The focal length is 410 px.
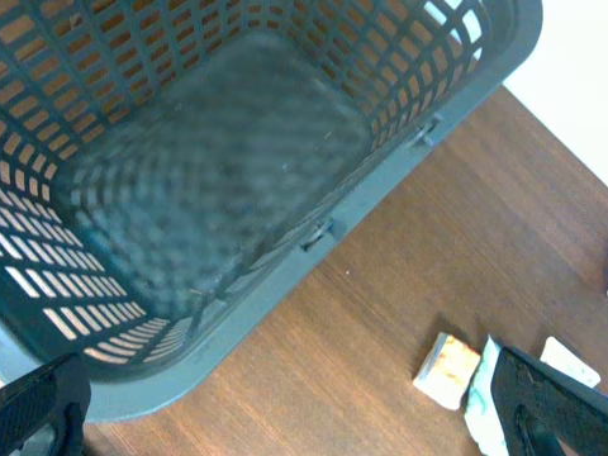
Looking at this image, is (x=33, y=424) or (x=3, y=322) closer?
(x=33, y=424)

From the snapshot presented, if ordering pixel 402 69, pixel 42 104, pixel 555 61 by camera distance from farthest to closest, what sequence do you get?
pixel 555 61
pixel 402 69
pixel 42 104

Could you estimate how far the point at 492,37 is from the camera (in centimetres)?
31.9

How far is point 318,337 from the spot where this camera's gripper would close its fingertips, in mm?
421

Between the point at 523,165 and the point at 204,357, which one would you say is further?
the point at 523,165

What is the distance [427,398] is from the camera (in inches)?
20.12

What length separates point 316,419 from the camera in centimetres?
48.2

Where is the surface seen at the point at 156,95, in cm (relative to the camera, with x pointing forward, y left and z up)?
(48.9, 17.8, 15.9)

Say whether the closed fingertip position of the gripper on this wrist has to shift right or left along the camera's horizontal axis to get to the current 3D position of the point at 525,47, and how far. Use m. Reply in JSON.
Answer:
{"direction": "right", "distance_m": 0.162}

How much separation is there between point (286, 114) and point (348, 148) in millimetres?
91

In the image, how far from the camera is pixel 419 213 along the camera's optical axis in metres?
0.565

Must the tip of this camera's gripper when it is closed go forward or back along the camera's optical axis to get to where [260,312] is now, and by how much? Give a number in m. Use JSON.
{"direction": "forward", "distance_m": 0.125}

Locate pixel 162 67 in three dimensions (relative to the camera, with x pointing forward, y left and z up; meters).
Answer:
(0.465, 0.162, 0.183)

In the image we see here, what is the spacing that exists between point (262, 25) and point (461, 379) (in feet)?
1.670

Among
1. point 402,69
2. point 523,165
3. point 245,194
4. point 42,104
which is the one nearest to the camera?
point 42,104

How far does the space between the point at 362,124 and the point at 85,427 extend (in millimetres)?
482

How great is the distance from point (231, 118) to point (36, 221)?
251 mm

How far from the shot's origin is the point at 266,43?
543 mm

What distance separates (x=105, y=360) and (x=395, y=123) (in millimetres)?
384

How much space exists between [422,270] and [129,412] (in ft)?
1.398

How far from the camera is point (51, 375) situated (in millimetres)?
81

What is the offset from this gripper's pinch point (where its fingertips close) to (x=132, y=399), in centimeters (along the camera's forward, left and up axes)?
(10.4, 8.1, -5.1)

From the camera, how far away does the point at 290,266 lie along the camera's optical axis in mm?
226

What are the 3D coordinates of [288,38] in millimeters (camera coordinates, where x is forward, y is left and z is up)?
(540, 21, 249)

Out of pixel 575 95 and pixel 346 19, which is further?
pixel 575 95

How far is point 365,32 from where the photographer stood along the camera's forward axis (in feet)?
1.456

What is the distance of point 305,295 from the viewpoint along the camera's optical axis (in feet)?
1.679
